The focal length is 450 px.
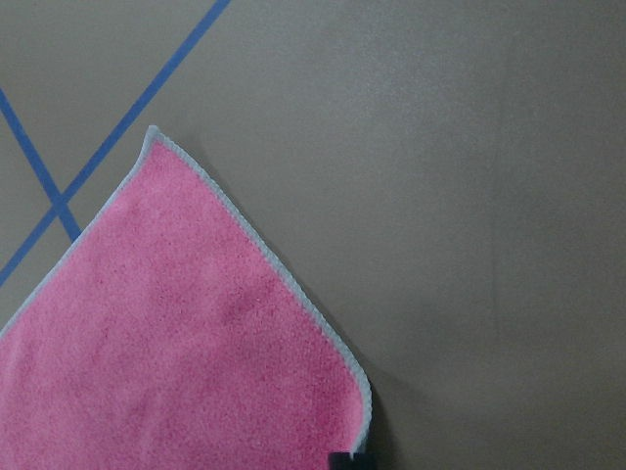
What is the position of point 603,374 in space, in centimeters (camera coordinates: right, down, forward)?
(10.3, 5.0, 15.9)

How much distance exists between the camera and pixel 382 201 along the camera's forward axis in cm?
20.9

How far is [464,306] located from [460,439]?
51 mm

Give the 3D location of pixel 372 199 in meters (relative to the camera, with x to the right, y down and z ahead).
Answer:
(0.028, -0.016, 0.212)

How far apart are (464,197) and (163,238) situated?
16.3cm

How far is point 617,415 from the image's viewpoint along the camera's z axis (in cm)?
15.5

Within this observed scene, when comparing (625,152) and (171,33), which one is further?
(171,33)

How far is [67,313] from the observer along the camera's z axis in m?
0.278

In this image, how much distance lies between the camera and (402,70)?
21.9 centimetres

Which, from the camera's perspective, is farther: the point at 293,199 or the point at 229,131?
the point at 229,131

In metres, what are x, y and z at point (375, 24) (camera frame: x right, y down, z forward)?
(0.032, -0.107, 0.232)

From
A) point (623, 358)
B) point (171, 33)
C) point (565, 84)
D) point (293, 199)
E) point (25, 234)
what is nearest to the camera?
point (623, 358)

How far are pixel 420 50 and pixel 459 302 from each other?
12.1cm

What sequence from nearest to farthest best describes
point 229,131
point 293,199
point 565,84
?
point 565,84 < point 293,199 < point 229,131

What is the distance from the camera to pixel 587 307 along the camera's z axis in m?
0.165

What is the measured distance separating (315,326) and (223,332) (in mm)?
50

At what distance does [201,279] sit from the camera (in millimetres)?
238

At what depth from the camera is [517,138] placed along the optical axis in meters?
0.189

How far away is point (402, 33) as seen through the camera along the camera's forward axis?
0.224 m

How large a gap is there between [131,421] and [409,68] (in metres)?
0.229

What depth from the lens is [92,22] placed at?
1.119ft

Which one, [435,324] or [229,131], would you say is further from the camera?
[229,131]

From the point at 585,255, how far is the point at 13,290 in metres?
0.343
